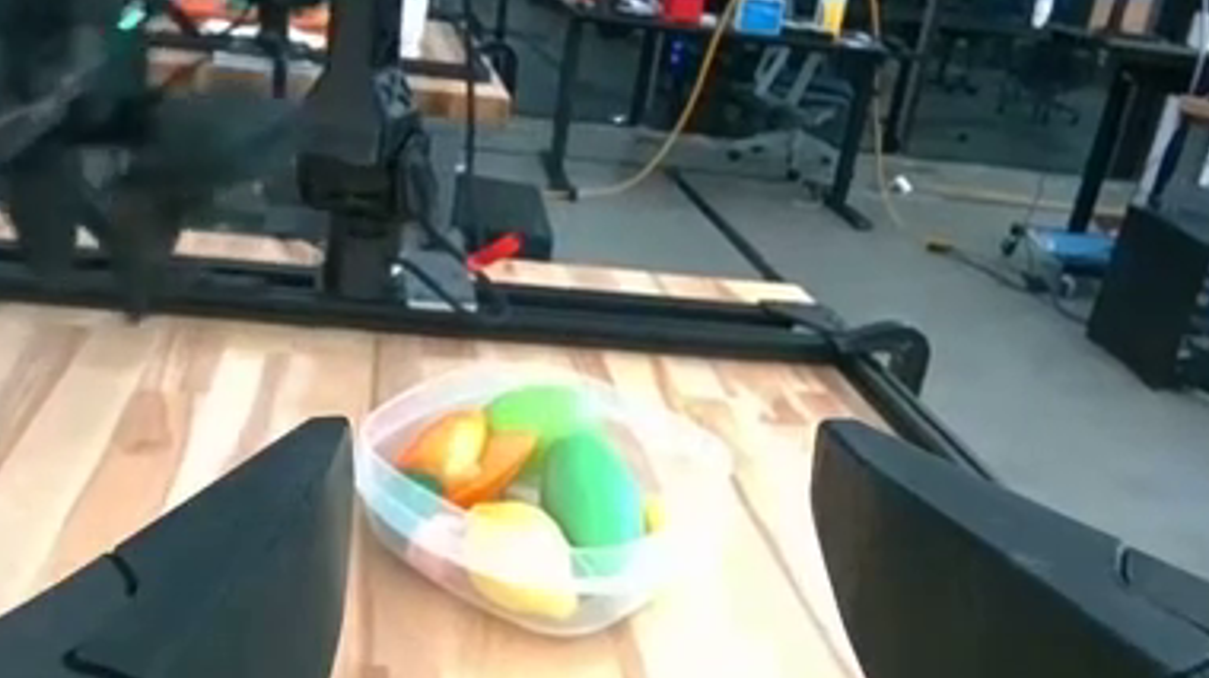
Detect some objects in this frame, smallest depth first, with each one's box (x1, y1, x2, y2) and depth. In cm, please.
1. yellow toy fruit: [465, 503, 579, 621]; 43.5 cm
2. green toy vegetable: [541, 433, 646, 576]; 47.4 cm
3. orange toy vegetable: [442, 433, 538, 509]; 50.6 cm
4. orange toy vegetable: [395, 411, 490, 490]; 51.1 cm
5. green toy vegetable: [487, 385, 598, 446]; 53.7 cm
6. clear plastic bowl: [356, 369, 732, 637]; 55.2 cm
7. office chair: [725, 48, 856, 181]; 464.3 cm

